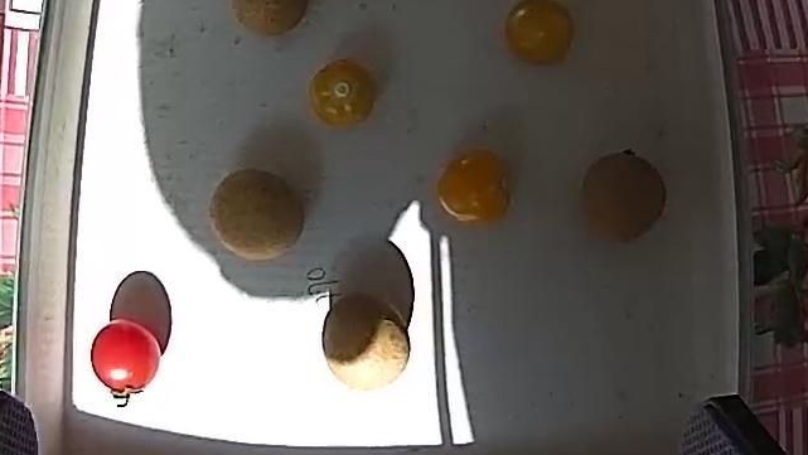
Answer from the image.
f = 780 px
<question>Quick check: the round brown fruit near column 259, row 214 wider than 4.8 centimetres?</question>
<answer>No.</answer>
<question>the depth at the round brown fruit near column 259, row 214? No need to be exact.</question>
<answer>22 centimetres.</answer>
